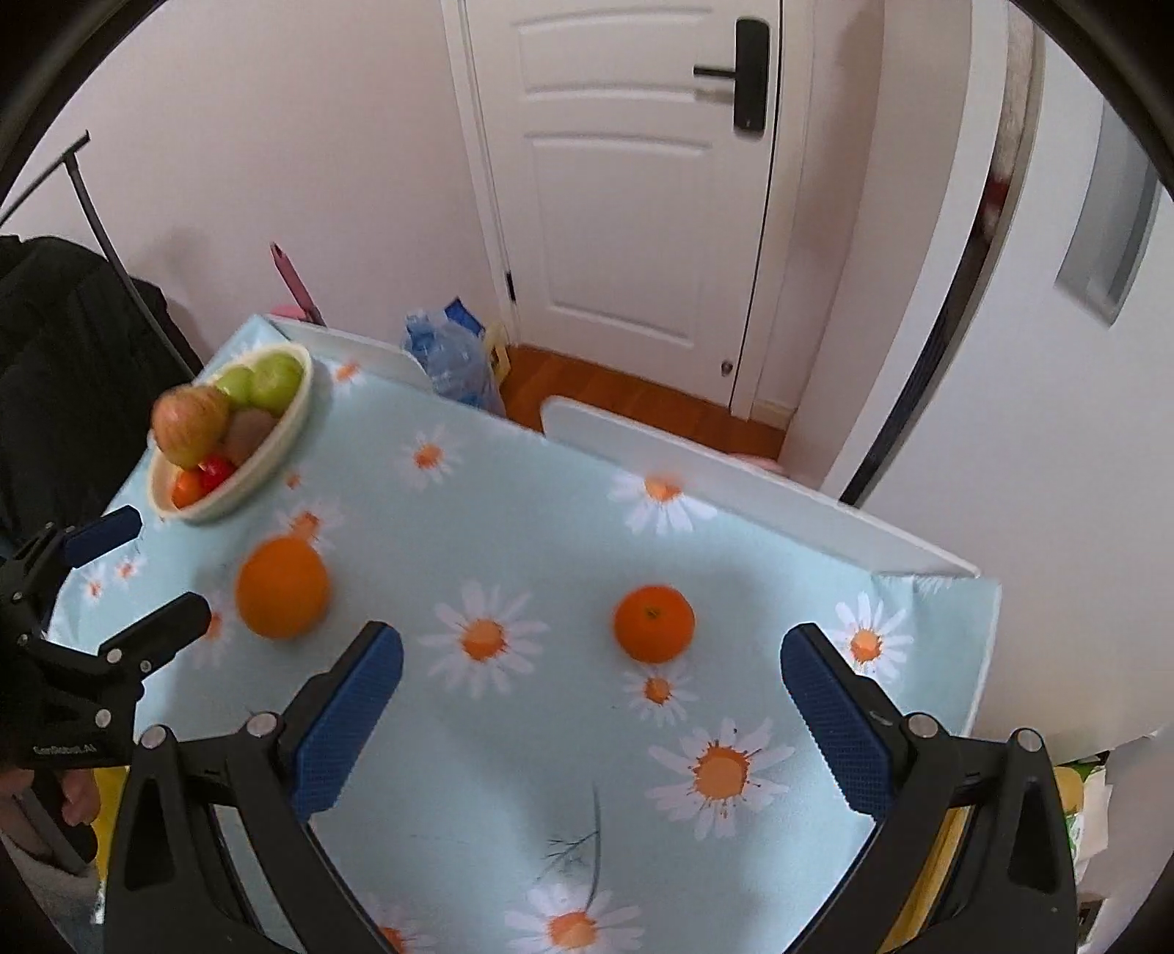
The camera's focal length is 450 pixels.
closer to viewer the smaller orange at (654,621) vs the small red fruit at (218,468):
The smaller orange.
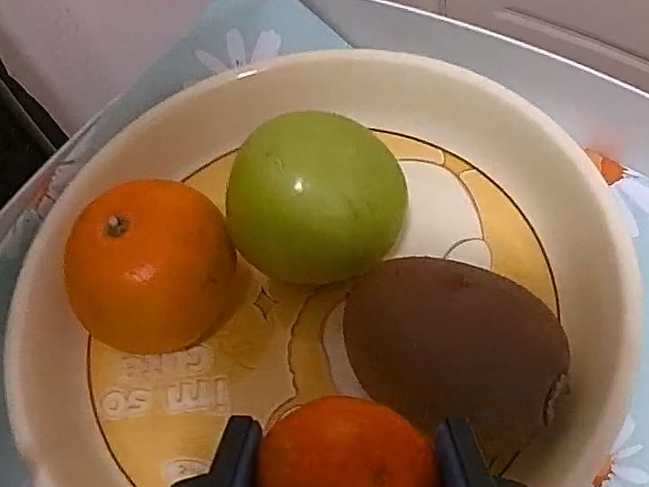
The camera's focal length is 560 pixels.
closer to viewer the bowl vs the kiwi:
The kiwi.
